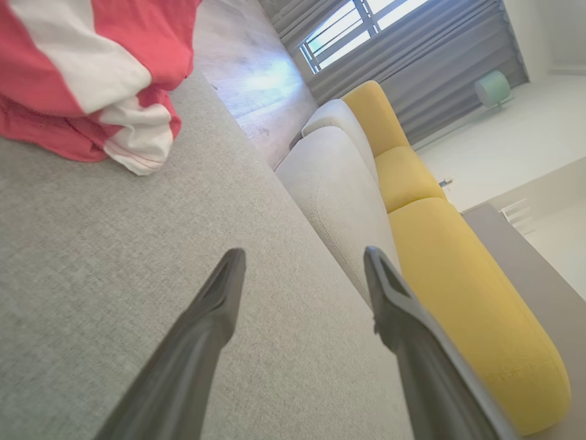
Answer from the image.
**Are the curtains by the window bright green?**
No, they are grey.

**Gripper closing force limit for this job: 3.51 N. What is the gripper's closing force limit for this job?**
The closing force limit is 3.51 N.

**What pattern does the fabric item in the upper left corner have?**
Wide stripes

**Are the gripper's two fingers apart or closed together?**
The two fingers are apart, with a gap between them.

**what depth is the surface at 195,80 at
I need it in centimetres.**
34.1 cm

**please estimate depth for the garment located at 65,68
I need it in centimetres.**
13.6 cm

